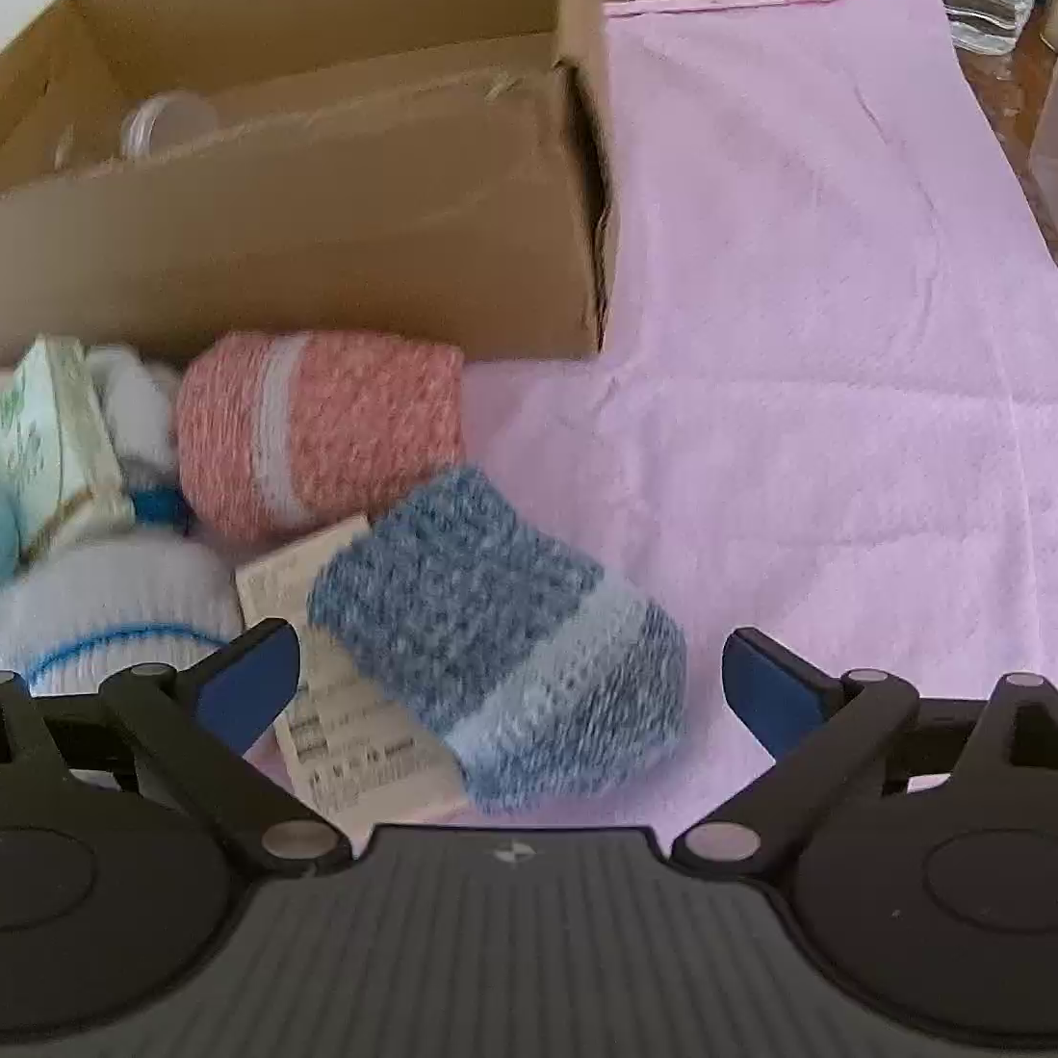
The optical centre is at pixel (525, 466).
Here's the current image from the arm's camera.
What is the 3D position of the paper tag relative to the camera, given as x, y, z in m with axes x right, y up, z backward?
-0.041, -0.055, -0.158
